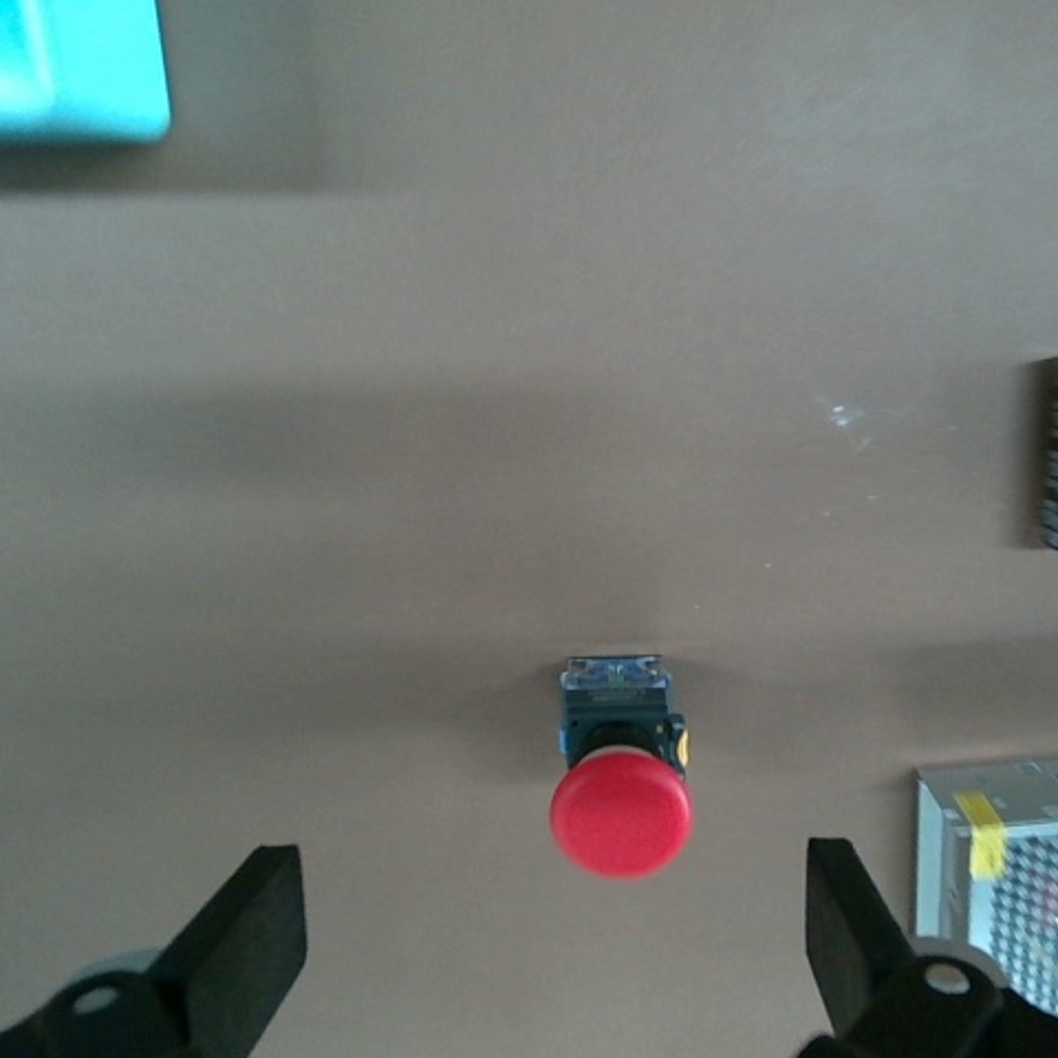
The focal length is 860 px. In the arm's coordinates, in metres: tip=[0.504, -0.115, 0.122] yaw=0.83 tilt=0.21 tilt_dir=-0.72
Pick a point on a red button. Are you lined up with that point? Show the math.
Red button: at (622, 814)
Spot straight below the gripper: (579, 605)
Error right in the picture ≈ 0.013 m
Error up in the picture ≈ -0.032 m
Picture right, in the arm's axes = (cos(yaw), sin(yaw)) = (cos(0.83), sin(0.83)) = (0.675, 0.738)
Picture up, in the arm's axes = (-sin(yaw), cos(yaw)) = (-0.738, 0.675)
Move = error right × picture right + error up × picture up = 0.013 × (0.675, 0.738) + (-0.032) × (-0.738, 0.675) = (0.032, -0.012) m
New position = tip + move = (0.504, -0.115) + (0.032, -0.012) = (0.536, -0.127) m
Distance to move = √(0.032² + (-0.012)²) = 0.034 m
Lined up (within 0.02 m)? 0.034 ≥ 0.02, so no
